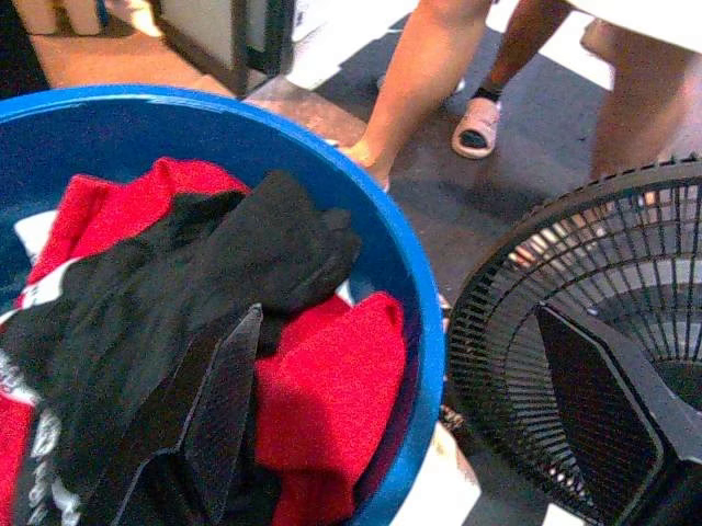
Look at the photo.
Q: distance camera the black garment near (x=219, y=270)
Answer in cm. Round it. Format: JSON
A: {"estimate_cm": 20}
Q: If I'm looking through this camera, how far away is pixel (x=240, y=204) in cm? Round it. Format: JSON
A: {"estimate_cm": 24}
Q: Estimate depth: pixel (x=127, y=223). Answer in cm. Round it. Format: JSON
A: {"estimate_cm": 29}
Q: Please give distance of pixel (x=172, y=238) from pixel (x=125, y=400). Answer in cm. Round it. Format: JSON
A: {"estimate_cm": 11}
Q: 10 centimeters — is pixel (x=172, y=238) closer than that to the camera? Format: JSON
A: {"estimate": false}
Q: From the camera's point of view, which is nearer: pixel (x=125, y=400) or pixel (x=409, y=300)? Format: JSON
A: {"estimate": "pixel (x=125, y=400)"}
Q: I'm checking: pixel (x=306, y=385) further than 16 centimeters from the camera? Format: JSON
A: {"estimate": true}
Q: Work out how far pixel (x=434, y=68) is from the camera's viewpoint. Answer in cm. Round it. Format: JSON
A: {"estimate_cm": 68}
